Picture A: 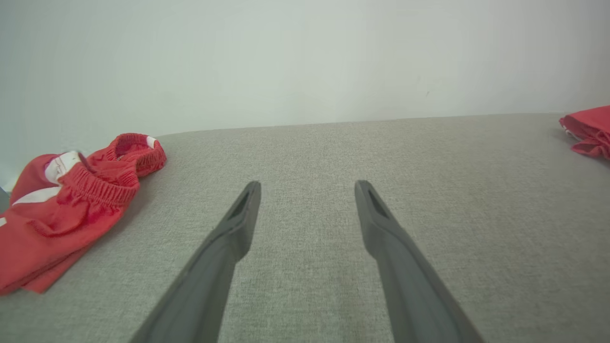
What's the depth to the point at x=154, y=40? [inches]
17.9 inches
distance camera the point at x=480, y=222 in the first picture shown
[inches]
7.1 inches
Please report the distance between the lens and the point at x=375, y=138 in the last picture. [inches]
12.1 inches
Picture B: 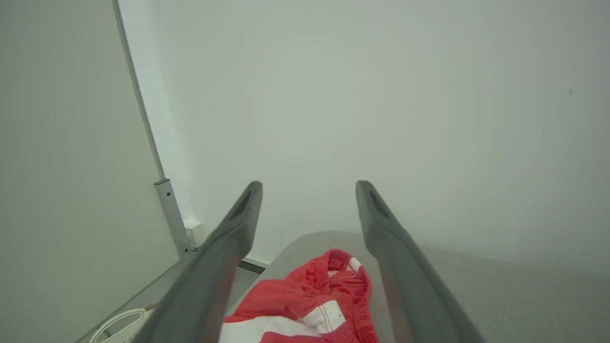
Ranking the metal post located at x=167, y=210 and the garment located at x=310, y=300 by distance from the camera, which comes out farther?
The metal post
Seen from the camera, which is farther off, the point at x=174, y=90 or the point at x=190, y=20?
The point at x=174, y=90
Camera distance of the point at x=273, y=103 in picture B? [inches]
23.2 inches
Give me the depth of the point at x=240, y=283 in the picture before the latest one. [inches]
6.3 inches
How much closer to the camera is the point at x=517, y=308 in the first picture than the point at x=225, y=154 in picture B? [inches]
23.1 inches
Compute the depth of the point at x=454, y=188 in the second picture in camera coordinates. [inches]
18.4 inches
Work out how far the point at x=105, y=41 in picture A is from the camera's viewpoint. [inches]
17.9 inches
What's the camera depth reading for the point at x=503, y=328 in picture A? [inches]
4.9 inches
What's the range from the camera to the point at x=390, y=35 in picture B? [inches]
17.1 inches
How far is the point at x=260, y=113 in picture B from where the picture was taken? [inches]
24.3 inches
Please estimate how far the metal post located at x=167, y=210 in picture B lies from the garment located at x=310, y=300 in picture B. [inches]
26.9 inches
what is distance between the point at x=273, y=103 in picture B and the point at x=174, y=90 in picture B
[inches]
15.1 inches
